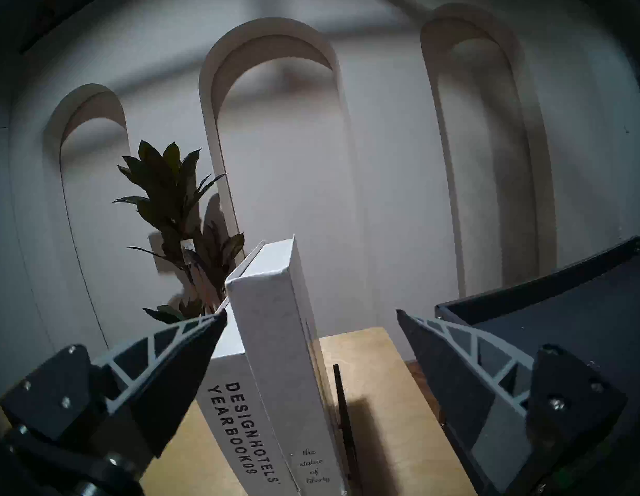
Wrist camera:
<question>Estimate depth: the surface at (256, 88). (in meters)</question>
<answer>About 1.465 m</answer>
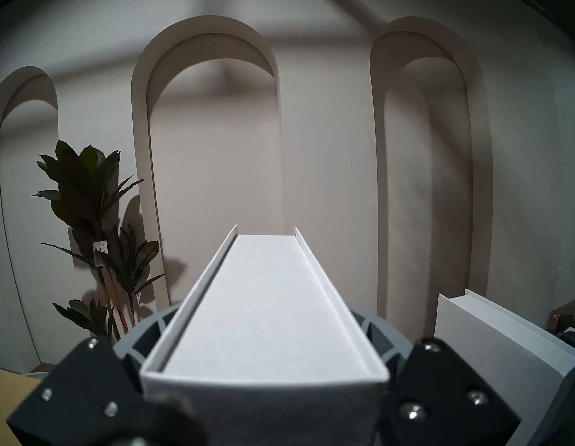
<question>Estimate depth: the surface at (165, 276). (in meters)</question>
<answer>About 1.523 m</answer>
